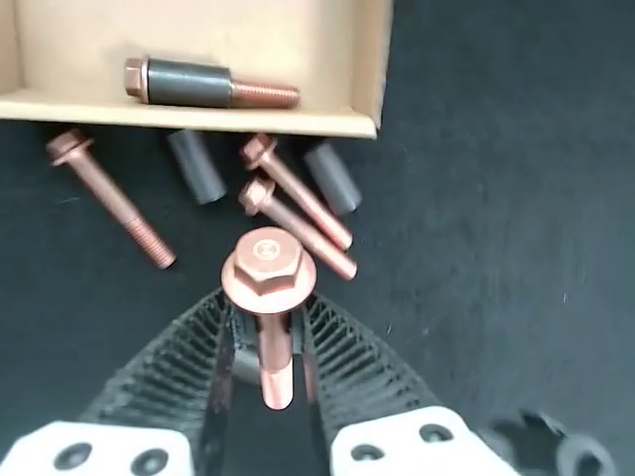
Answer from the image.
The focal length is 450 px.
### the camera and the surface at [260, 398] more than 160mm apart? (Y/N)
Y.

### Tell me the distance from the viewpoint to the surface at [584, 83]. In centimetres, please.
23.5cm, roughly.

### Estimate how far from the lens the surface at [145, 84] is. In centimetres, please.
Looks like 17.9cm.

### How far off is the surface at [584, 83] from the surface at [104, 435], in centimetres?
approx 26.0cm

